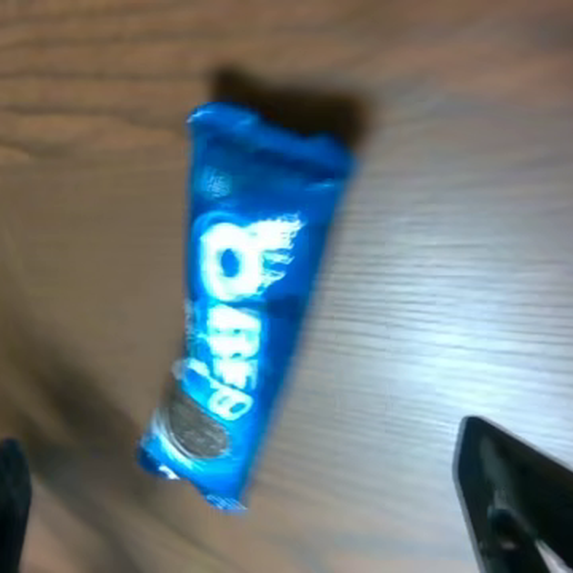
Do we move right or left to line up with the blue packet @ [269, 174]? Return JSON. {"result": "right"}
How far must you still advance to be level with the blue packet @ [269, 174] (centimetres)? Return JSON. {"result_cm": 9.8}
